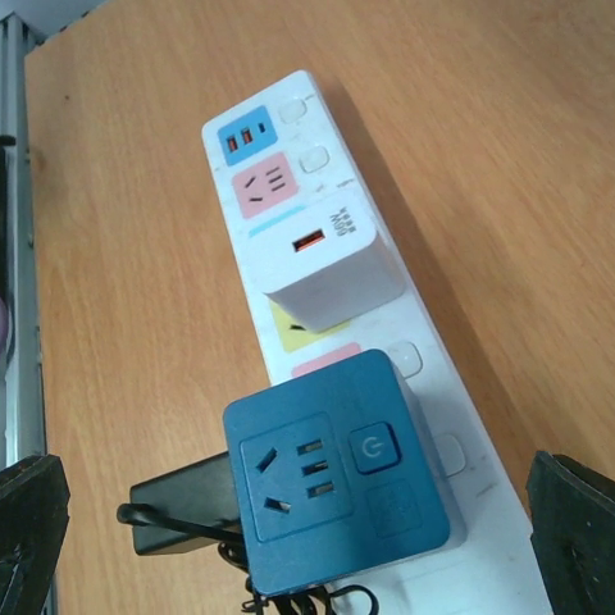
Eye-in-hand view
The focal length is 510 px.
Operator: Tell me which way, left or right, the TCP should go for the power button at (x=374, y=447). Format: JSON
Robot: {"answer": "right"}
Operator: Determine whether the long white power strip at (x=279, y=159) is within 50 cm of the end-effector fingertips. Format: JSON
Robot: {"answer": true}
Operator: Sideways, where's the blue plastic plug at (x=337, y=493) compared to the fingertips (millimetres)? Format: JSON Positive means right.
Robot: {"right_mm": 12}
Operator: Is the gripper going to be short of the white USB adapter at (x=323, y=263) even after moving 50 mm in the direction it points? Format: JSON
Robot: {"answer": true}
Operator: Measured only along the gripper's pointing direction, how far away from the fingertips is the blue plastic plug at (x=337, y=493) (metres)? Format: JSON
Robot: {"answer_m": 0.035}
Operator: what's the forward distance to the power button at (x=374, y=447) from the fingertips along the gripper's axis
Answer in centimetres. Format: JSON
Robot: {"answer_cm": 4.0}
